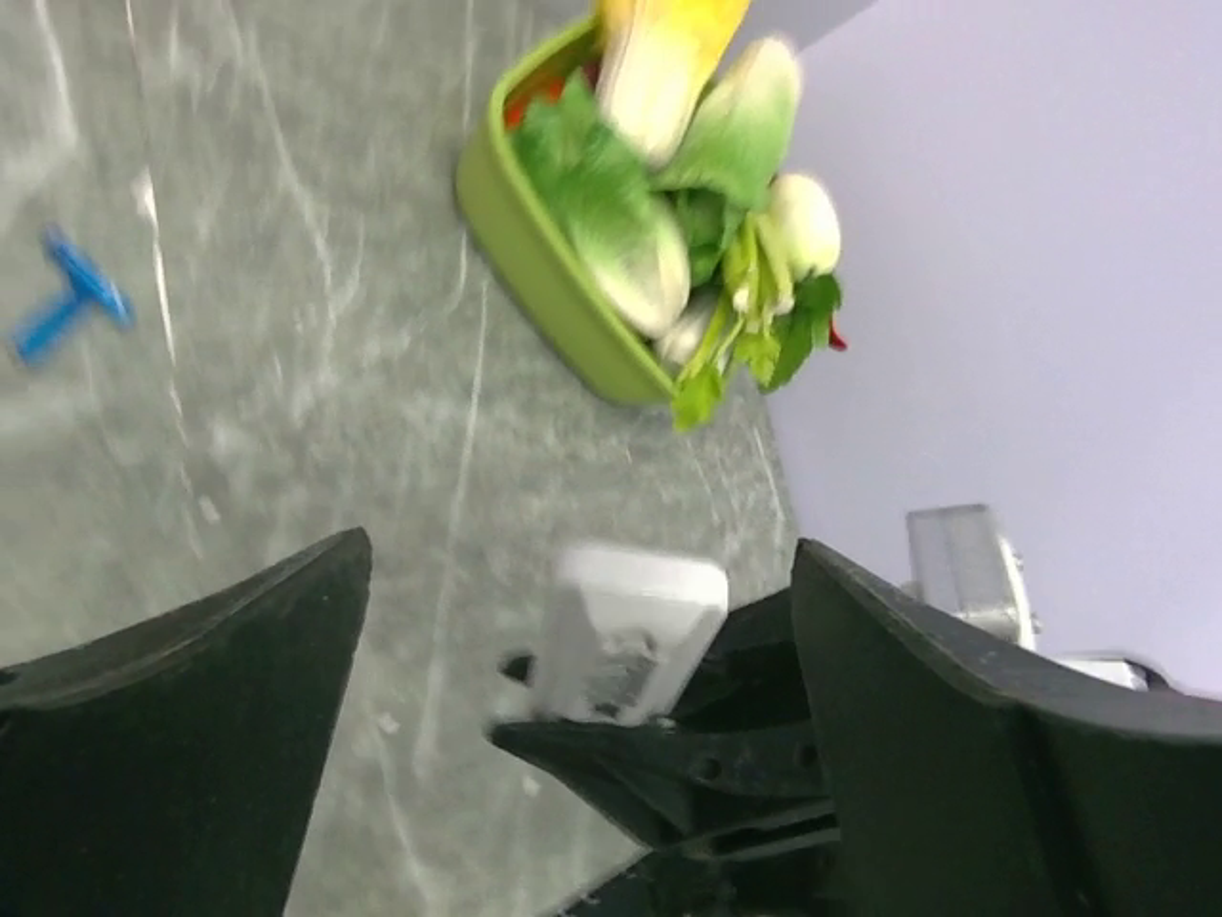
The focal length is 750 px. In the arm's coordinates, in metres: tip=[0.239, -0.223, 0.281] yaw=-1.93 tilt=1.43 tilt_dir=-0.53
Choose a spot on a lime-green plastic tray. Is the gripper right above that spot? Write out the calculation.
Lime-green plastic tray: pixel (537, 262)
Spot straight below the gripper: (117, 693)
Gap right in the image ≈ 0.156 m
Gap up in the image ≈ 0.297 m
Image right, in the arm's axes = (cos(yaw), sin(yaw)) = (cos(-1.93), sin(-1.93)) = (-0.352, -0.936)
Image up, in the arm's axes = (-sin(yaw), cos(yaw)) = (0.936, -0.352)
Move = gap right × image right + gap up × image up = 0.156 × (-0.352, -0.936) + 0.297 × (0.936, -0.352) = (0.223, -0.251) m
Goal = tip + move = (0.239, -0.223) + (0.223, -0.251) = (0.462, -0.474) m
Length of the move = √(0.223² + (-0.251)²) = 0.336 m
Lined up (within 0.02 m)? 0.336 ≥ 0.02, so no
